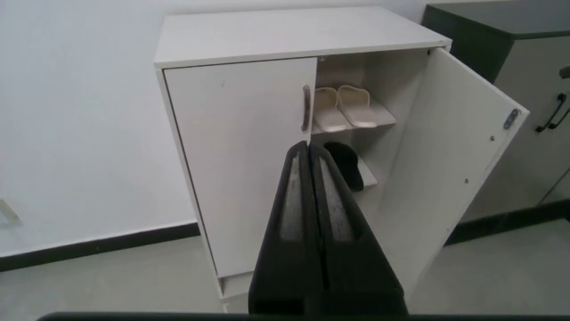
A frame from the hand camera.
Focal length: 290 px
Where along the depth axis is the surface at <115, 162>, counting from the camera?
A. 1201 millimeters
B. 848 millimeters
B. 848 millimeters
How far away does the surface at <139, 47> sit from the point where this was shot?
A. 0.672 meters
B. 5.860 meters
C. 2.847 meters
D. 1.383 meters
A. 0.672 meters
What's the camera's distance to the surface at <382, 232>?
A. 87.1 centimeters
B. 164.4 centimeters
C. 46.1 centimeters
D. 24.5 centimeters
A. 87.1 centimeters
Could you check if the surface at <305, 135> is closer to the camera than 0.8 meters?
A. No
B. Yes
B. Yes
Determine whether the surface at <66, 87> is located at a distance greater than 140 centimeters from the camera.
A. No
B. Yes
A. No
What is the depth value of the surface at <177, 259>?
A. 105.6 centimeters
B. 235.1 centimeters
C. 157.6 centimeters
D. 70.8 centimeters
A. 105.6 centimeters
